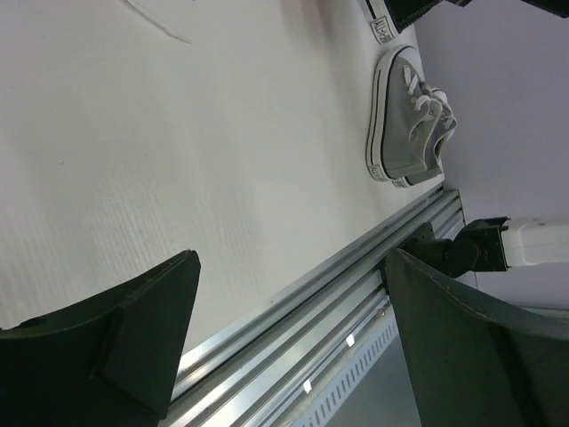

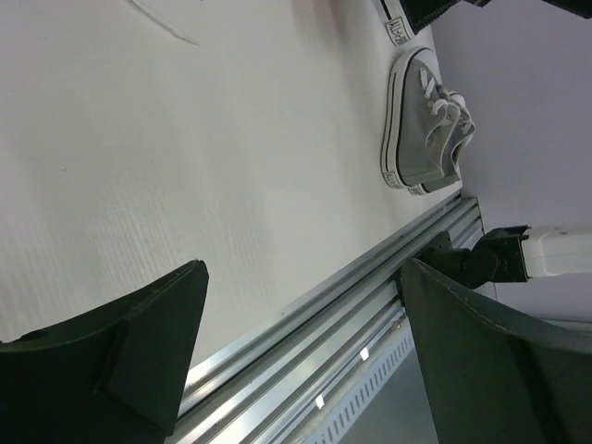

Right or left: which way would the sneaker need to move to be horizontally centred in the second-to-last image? left
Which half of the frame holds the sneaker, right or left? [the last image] right
